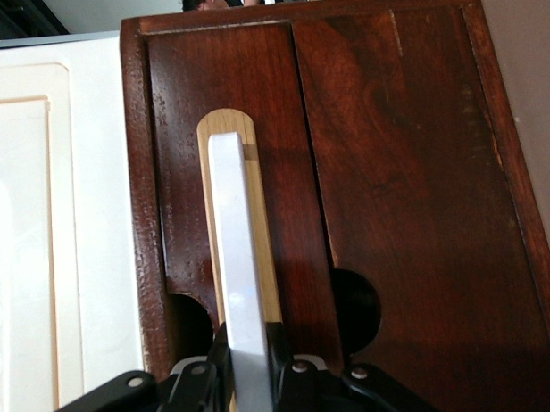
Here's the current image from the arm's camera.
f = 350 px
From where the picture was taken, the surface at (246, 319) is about 13.5 centimetres away.
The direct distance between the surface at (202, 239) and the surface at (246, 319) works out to 5.1 centimetres.
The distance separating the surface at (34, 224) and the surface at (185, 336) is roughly 9.5 centimetres.
